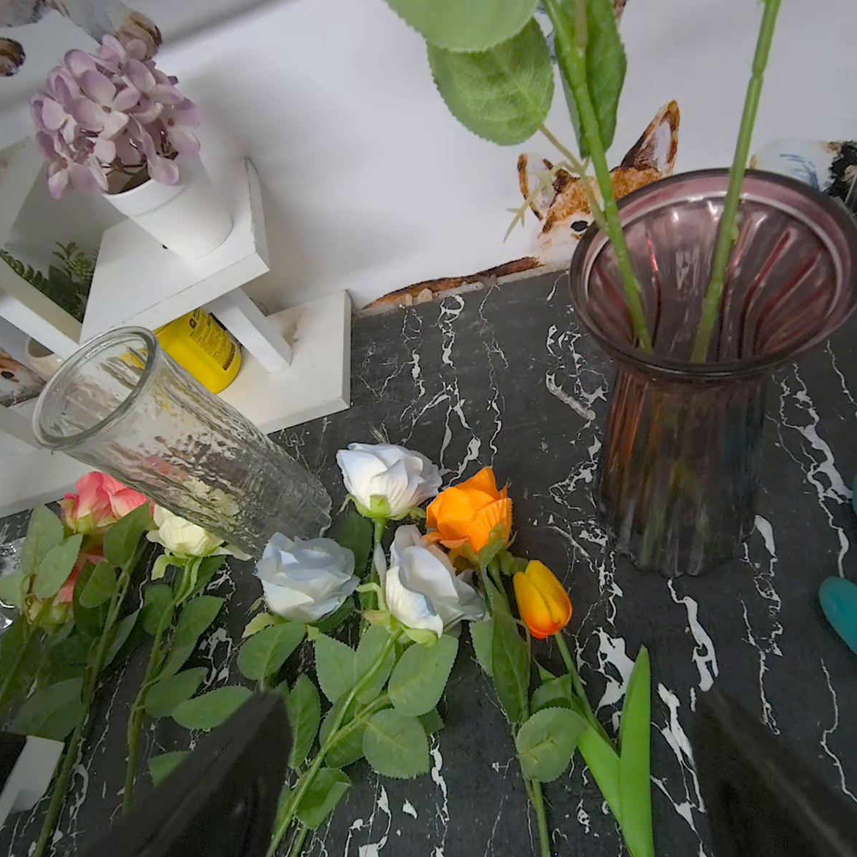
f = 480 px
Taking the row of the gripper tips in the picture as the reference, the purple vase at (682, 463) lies above it.
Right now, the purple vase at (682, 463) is 17 cm from the gripper tips.
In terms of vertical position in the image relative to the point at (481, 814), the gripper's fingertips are further up.
